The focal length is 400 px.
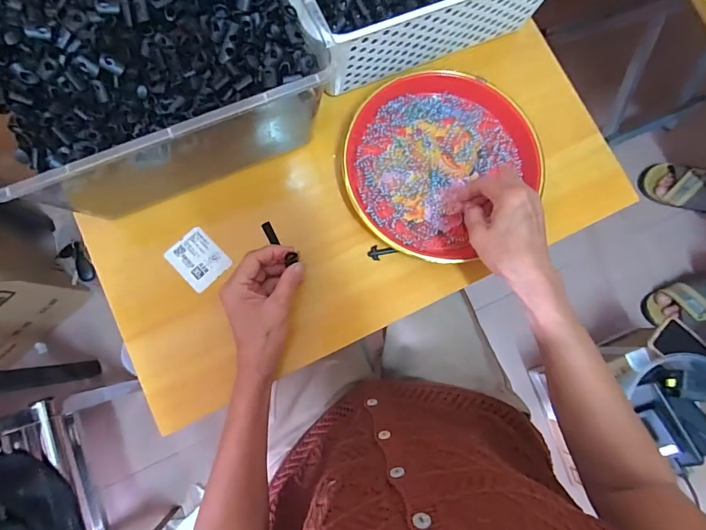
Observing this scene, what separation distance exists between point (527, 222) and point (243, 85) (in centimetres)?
28.2

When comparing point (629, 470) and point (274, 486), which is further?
point (274, 486)

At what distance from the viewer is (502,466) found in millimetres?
310

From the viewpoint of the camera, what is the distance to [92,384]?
2.977ft

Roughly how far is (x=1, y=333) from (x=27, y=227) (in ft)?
0.735

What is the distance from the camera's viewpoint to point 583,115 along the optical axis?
497mm

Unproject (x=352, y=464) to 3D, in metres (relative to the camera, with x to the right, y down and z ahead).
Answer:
(0.000, 0.177, 0.351)

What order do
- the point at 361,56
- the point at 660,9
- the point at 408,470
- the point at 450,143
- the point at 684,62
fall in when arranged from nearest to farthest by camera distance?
the point at 408,470
the point at 361,56
the point at 450,143
the point at 660,9
the point at 684,62

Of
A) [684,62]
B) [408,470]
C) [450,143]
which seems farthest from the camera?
[684,62]

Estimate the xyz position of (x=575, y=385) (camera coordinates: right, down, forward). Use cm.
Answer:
(19.6, 10.6, 35.2)

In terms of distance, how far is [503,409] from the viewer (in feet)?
1.482

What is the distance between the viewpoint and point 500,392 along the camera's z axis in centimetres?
49.3

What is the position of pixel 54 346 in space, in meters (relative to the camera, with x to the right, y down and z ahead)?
(-0.695, 0.189, 0.921)

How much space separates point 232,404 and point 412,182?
0.300 meters

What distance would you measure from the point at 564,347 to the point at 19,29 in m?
0.555

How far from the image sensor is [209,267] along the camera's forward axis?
17.10 inches

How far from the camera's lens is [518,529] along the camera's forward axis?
0.759 feet

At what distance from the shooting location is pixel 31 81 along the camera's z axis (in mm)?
352

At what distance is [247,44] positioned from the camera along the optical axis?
0.373 meters

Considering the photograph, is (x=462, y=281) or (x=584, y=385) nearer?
(x=584, y=385)

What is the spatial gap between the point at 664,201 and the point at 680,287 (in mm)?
229

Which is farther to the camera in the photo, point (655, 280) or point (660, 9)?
point (655, 280)

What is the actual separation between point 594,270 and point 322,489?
3.080 feet
